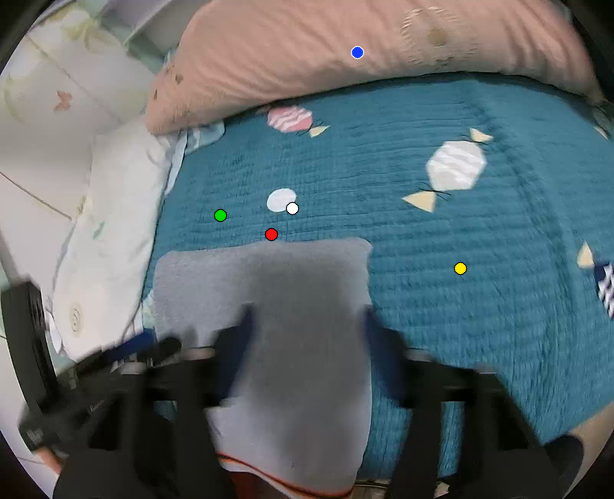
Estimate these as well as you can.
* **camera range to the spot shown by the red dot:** 0.315 meters
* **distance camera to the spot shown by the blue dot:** 0.276 meters
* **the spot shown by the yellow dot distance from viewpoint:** 0.214 meters
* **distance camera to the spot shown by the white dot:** 0.317 meters
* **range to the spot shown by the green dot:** 0.366 meters
